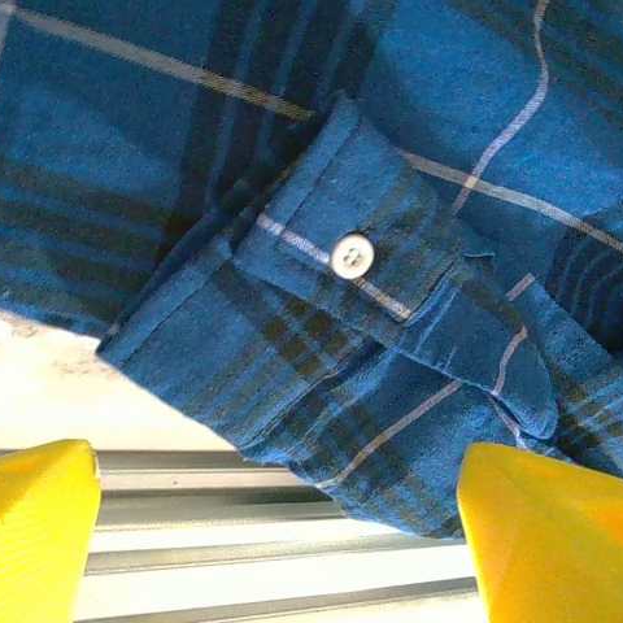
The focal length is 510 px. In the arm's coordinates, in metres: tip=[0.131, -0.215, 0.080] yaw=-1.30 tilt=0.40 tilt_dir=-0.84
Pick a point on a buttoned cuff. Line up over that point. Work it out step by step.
Buttoned cuff: at (379, 266)
Spot straight below the gripper: (212, 355)
Offset right in the image: about 0.047 m
Offset up in the image: about 0.023 m
Image right, in the arm's axes = (cos(yaw), sin(yaw)) = (cos(-1.30), sin(-1.30)) = (0.267, -0.964)
Image up, in the arm's axes = (-sin(yaw), cos(yaw)) = (0.964, 0.267)
Move = offset right * image right + offset up * image up = 0.047 * (0.267, -0.964) + 0.023 * (0.964, 0.267) = (0.035, -0.039) m
New position = tip + move = (0.131, -0.215) + (0.035, -0.039) = (0.166, -0.254) m
Length of the move = sqrt(0.035^2 + (-0.039)^2) = 0.052 m
Already lined up (within 0.02 m)? 0.052 >= 0.02, so no
